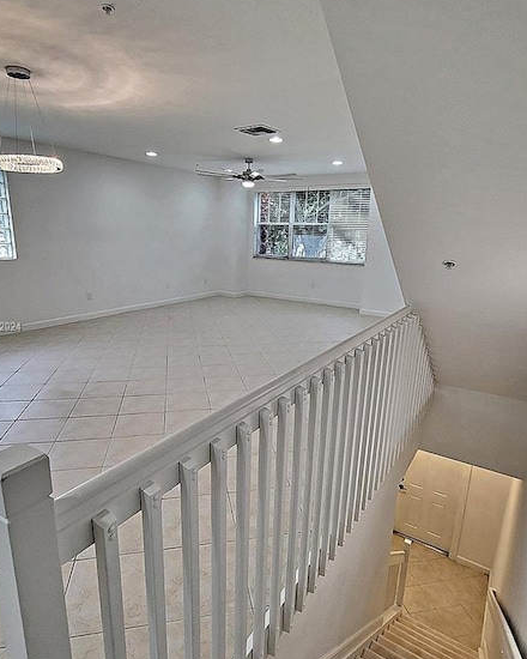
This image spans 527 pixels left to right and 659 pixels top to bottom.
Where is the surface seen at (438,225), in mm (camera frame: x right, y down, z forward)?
(976, -579, 2349)

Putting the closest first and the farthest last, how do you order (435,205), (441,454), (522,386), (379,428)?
1. (435,205)
2. (379,428)
3. (522,386)
4. (441,454)

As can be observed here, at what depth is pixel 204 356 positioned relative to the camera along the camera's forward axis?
4.86m

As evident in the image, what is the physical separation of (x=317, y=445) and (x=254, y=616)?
63 cm

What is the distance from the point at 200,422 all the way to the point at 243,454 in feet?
0.65

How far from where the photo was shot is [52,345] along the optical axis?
510cm

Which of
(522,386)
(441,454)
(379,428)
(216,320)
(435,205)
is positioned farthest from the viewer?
(216,320)

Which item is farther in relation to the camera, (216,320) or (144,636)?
(216,320)

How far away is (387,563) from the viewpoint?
3657mm

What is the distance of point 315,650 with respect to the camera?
6.79ft

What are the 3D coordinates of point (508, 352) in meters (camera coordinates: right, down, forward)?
(1.95, 0.19, 3.38)

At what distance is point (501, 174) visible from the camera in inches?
72.9

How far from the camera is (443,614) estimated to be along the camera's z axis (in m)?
5.19

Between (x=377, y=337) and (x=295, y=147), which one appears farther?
(x=295, y=147)

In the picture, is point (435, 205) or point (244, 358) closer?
point (435, 205)

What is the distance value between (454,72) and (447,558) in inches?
261

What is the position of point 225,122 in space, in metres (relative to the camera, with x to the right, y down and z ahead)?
(-0.38, -2.06, 4.12)

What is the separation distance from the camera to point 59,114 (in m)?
3.97

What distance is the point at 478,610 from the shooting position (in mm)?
5337

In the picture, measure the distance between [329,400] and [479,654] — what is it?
3608mm

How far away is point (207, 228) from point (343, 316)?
3.25m

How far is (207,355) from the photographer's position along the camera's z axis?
16.1 ft

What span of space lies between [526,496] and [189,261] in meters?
6.37
